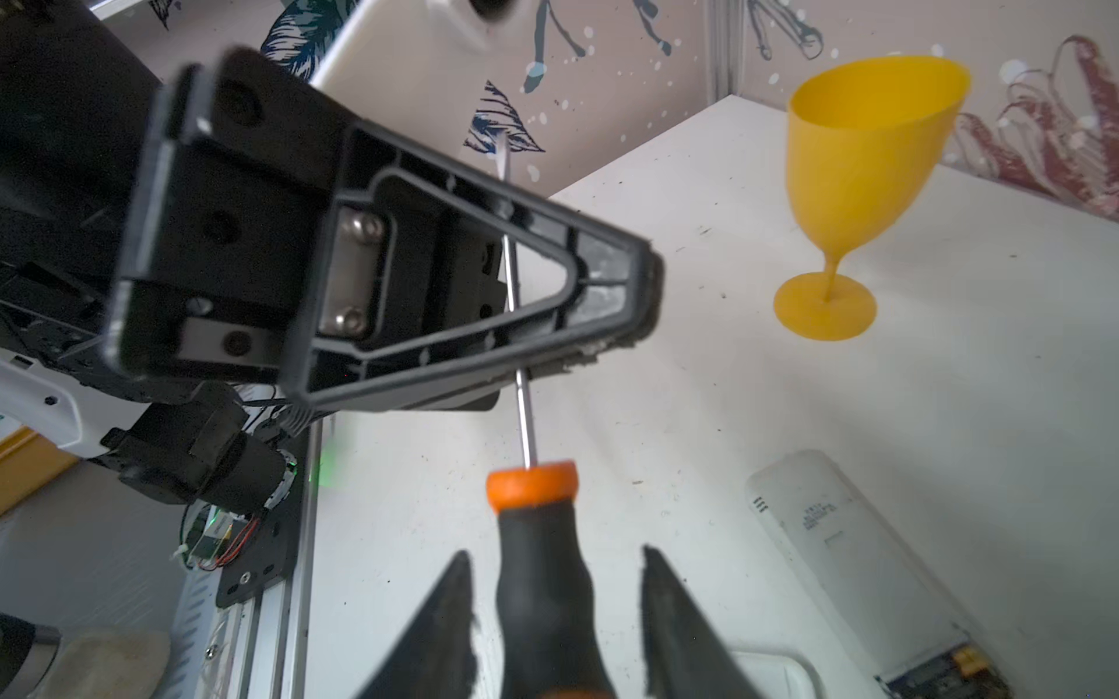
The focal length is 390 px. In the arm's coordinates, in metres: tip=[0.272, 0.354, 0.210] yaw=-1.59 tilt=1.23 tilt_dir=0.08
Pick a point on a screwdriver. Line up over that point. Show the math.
Screwdriver: at (545, 593)
Spot straight below the gripper: (553, 567)
Error right in the picture: about 0.005 m (measured parallel to the ground, though from here the point appears left of the landing spot)
Error up in the picture: about -0.011 m
Picture right, in the arm's axes = (cos(yaw), sin(yaw)) = (cos(-1.59), sin(-1.59)) = (-0.019, -1.000)
Picture up, in the arm's axes = (-sin(yaw), cos(yaw)) = (1.000, -0.019)
Move = error right * picture right + error up * picture up = 0.005 * (-0.019, -1.000) + (-0.011) * (1.000, -0.019) = (-0.011, -0.005) m
Target = tip + move = (0.272, 0.354) + (-0.011, -0.005) = (0.261, 0.349) m
Distance to move = sqrt((-0.011)^2 + (-0.005)^2) = 0.012 m
Lined up to begin with (within 0.02 m)? 0.012 < 0.02, so yes
